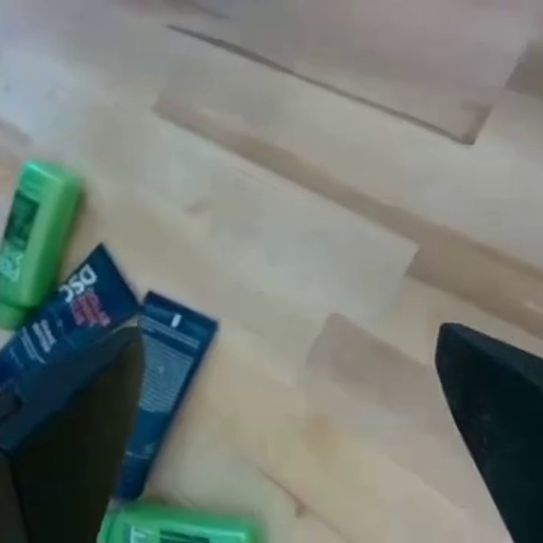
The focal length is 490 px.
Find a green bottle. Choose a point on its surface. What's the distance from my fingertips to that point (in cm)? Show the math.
Where the fingertips would meet: at (305, 356), depth ≈ 10.9 cm
Green bottle: at (49, 187), depth ≈ 26.6 cm
Forward = object depth - fingertip depth = 26.6 - 10.9 = 15.7 cm
Right of the fingertips ≈ -12.4 cm
Down from the fingertips ≈ -6.5 cm
Distance = sqrt(forward^2 + right^2 + down^2) = sqrt(15.7^2 + (-12.4)^2 + (-6.5)^2) = 21.0 cm
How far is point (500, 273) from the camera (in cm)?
19.4
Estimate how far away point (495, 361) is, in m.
0.093
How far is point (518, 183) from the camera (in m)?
0.191
